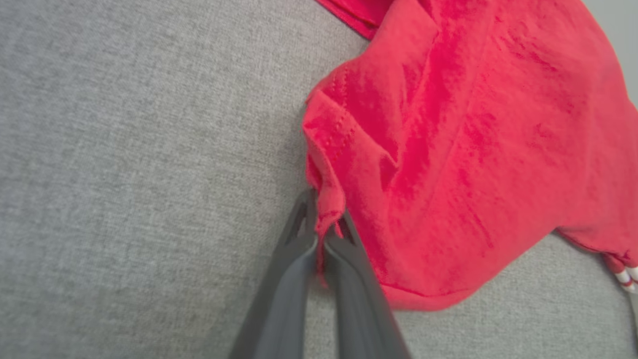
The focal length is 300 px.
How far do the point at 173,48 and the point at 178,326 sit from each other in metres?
0.10

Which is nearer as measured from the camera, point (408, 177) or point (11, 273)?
point (11, 273)

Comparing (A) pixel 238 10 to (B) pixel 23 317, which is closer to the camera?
(B) pixel 23 317

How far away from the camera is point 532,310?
0.15 metres

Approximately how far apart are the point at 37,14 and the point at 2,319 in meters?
0.10

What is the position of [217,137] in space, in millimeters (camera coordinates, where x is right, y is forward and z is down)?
(-38, 110, -16)

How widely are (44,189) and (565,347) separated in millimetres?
241

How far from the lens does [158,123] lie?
0.337 ft

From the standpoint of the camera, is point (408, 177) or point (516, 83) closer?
point (408, 177)

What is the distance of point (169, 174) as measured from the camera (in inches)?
3.90

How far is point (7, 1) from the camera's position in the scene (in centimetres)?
9.5

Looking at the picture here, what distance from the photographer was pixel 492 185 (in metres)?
0.15

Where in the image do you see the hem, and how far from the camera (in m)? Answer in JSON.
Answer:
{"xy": [326, 209], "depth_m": 0.092}

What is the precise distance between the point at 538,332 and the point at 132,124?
0.676 feet

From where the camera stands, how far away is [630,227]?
0.19 metres

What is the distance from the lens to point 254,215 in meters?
0.11

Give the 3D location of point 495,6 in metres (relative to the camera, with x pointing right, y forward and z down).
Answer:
(0.126, 0.215, -0.124)

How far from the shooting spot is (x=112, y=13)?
0.360ft
